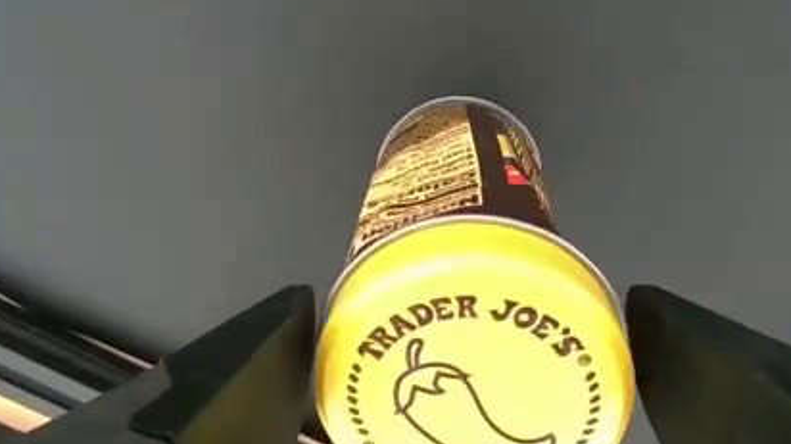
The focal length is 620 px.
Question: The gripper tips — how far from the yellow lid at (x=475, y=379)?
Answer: 22 mm.

